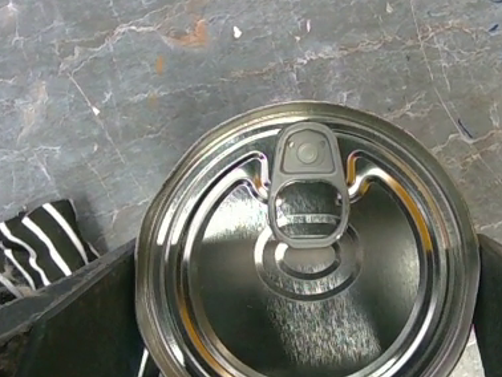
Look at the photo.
**Question:** Left/right offset of the striped cloth at pixel <32, 250> with respect to the end effector?
**Answer:** Left 111 mm.

**Question:** how far ahead of the gripper tips is the striped cloth at pixel <32, 250> along its axis
**Answer:** Approximately 30 mm.

